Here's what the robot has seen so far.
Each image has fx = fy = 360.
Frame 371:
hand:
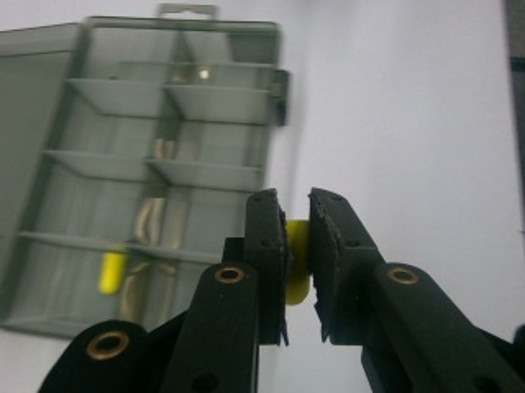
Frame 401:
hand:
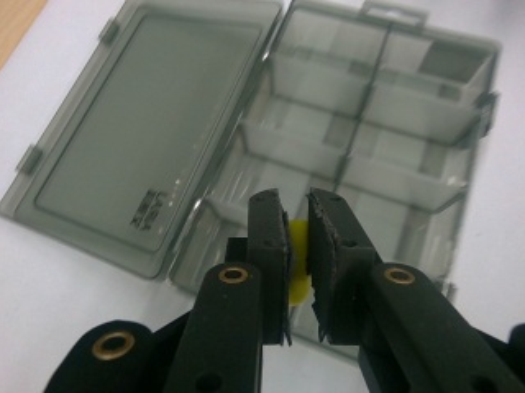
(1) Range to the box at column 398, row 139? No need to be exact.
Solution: 9 in.
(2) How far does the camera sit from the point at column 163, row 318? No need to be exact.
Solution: 8 in.
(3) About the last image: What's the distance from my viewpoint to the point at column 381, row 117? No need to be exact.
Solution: 9 in.
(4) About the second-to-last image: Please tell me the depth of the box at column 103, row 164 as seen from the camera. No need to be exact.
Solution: 9 in.
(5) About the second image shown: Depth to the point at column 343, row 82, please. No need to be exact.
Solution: 8 in.
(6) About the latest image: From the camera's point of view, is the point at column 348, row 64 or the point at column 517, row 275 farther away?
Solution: The point at column 348, row 64.
